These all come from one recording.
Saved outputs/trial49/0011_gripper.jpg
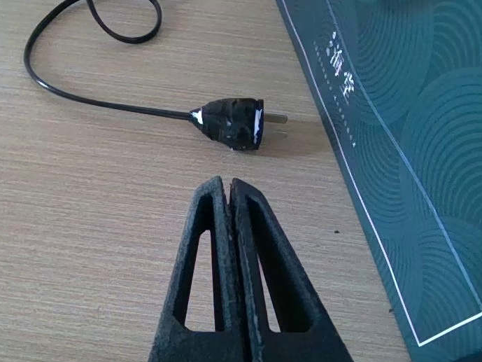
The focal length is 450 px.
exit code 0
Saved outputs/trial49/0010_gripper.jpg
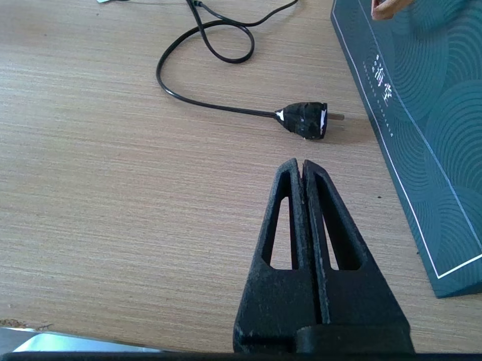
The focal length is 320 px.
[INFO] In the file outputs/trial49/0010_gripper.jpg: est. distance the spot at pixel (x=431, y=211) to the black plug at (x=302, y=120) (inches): 5
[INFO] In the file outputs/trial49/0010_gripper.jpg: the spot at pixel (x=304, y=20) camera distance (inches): 14
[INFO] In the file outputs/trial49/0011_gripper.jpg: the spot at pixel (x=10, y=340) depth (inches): 8
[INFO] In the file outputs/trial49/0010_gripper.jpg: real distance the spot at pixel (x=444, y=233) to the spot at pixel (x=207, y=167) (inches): 7
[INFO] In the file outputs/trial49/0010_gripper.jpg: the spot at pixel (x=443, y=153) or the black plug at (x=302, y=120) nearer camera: spot at pixel (x=443, y=153)
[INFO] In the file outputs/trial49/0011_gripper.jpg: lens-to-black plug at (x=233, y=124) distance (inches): 11
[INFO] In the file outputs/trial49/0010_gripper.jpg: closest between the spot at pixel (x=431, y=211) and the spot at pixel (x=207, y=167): spot at pixel (x=431, y=211)
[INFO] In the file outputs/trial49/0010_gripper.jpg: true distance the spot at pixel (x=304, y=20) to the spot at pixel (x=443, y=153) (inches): 10
